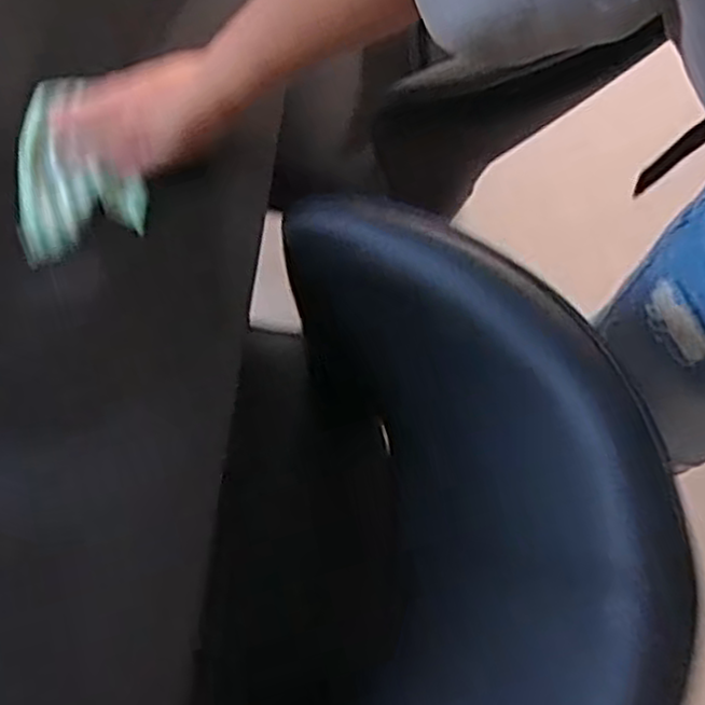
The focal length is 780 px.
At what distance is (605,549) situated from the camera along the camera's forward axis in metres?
0.496

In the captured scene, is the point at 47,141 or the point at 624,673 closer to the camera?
the point at 624,673

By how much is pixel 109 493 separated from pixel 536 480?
28.7cm

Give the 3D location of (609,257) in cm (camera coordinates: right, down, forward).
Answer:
(32.6, -13.2, 104.9)

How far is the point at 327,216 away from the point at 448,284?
11.0 centimetres

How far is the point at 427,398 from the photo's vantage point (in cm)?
60.7

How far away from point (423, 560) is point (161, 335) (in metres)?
0.260

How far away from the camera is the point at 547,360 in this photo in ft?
1.728

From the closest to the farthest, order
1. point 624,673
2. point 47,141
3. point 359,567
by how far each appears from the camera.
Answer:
1. point 624,673
2. point 47,141
3. point 359,567

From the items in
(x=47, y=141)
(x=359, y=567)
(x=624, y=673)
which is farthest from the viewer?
(x=359, y=567)

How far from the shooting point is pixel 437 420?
1.979 ft

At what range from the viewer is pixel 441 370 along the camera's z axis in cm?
59.2

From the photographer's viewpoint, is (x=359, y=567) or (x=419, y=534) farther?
(x=359, y=567)

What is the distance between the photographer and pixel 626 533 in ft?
1.601

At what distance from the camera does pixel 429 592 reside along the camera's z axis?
2.039 feet

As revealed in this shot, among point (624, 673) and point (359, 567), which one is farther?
point (359, 567)

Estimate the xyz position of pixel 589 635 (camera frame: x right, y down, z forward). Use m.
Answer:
(0.128, 0.153, 0.492)

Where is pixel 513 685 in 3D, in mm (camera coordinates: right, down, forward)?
(91, 192, 522)

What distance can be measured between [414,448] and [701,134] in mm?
327

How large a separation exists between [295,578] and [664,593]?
1.149 feet

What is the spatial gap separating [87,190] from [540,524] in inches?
16.07

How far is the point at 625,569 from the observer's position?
48.5 cm

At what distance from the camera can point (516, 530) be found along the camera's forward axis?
1.791ft
